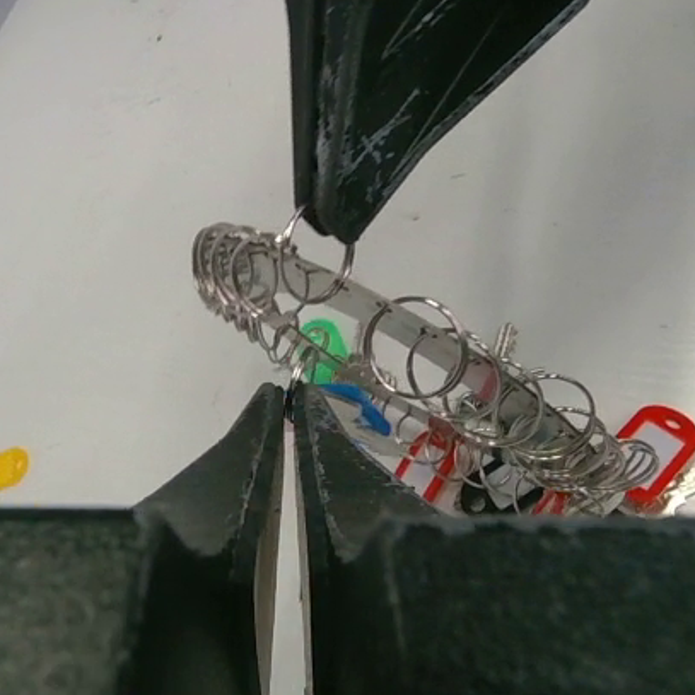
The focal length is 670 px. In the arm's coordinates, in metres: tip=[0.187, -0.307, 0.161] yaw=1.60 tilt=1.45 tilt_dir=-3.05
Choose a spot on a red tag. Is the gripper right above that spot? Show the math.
Red tag: pixel (659, 427)
Spot straight below the gripper: (457, 539)
Offset right in the picture ≈ 0.078 m
Offset up in the picture ≈ 0.031 m
Picture right, in the arm's axes = (cos(yaw), sin(yaw)) = (cos(1.60), sin(1.60)) = (-0.029, 1.000)
Picture up, in the arm's axes = (-sin(yaw), cos(yaw)) = (-1.000, -0.029)
Move = offset right × picture right + offset up × picture up = 0.078 × (-0.029, 1.000) + 0.031 × (-1.000, -0.029) = (-0.033, 0.077) m
Target = tip + move = (0.187, -0.307) + (-0.033, 0.077) = (0.154, -0.230) m
Length of the move = √((-0.033)² + 0.077²) = 0.084 m
Lined up (within 0.02 m)? 0.084 ≥ 0.02, so no
